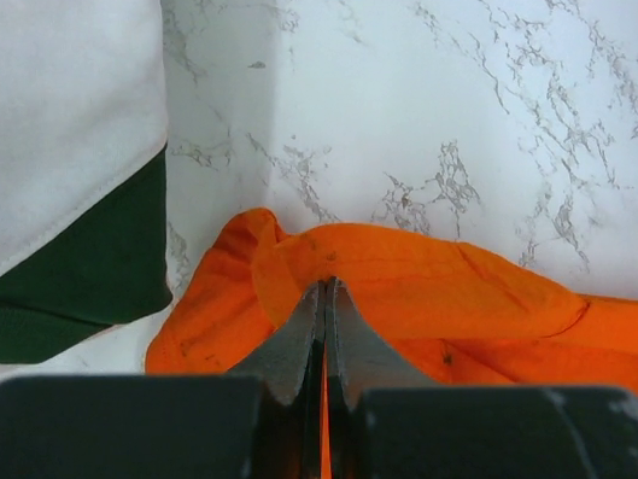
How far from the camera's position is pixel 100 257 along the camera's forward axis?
0.175m

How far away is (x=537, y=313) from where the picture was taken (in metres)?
0.253

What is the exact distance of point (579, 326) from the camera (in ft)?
0.871

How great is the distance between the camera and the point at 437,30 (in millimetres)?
350

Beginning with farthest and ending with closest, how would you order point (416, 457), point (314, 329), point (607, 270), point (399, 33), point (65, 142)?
point (399, 33) > point (607, 270) > point (65, 142) > point (314, 329) > point (416, 457)

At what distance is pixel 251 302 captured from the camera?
0.296 meters

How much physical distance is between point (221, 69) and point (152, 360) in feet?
0.678

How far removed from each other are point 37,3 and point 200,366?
0.671 ft

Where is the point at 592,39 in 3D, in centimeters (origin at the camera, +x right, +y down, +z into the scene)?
(20.8, -15.2, 34.8)

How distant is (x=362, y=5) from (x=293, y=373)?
1.120ft

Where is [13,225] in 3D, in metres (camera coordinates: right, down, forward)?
(-0.101, -0.005, 0.157)

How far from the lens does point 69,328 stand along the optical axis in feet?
0.573

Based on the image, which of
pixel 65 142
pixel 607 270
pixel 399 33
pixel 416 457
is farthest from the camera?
pixel 399 33

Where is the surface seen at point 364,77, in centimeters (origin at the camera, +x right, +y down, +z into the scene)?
(3.3, -11.8, 34.2)

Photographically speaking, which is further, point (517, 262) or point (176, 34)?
point (176, 34)

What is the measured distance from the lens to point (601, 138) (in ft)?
1.087

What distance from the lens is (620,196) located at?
1.058 feet

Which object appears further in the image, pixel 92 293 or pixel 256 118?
pixel 256 118

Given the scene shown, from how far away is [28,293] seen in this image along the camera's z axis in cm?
16.4

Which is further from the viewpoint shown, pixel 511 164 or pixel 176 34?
pixel 176 34

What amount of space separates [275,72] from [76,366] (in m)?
0.239

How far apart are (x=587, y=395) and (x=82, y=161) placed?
17.5 centimetres

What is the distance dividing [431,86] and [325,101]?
0.078m
